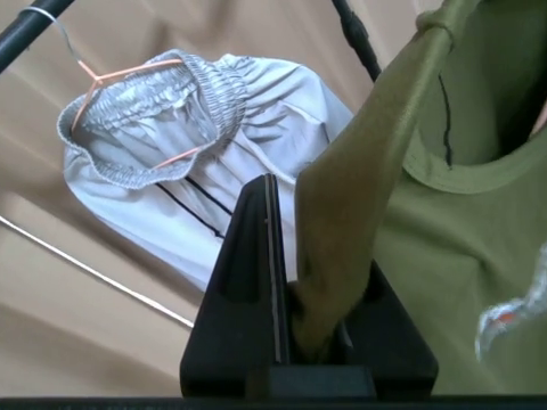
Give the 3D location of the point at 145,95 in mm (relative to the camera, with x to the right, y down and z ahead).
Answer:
(-138, -118, 388)

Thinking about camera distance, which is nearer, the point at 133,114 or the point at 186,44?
the point at 133,114

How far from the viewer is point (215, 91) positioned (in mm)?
338

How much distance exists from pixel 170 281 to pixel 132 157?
0.897ft

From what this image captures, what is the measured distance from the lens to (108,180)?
0.416m

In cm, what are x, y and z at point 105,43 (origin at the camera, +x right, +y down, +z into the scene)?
(-24.7, -23.7, 52.5)

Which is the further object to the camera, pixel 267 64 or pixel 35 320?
pixel 35 320

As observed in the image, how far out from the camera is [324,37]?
78.4 centimetres

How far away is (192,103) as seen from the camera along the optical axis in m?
0.386

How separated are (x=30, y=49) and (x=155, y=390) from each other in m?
0.638

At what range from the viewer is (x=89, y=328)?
59.1 cm

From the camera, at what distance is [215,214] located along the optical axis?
1.628ft

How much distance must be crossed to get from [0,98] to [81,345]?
0.405 metres

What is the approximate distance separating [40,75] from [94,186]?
0.161 m

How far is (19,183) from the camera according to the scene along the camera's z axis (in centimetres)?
46.2

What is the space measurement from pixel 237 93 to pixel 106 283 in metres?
0.391

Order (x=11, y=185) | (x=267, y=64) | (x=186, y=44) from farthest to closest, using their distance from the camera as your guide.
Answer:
(x=186, y=44)
(x=11, y=185)
(x=267, y=64)

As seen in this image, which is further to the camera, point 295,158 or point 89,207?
point 89,207

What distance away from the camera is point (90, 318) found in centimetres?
58.2

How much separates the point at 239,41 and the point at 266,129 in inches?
14.44

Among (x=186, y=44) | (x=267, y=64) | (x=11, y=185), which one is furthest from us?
(x=186, y=44)

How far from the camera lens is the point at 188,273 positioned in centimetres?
61.3

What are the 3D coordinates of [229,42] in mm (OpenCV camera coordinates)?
(-80, -293, 657)
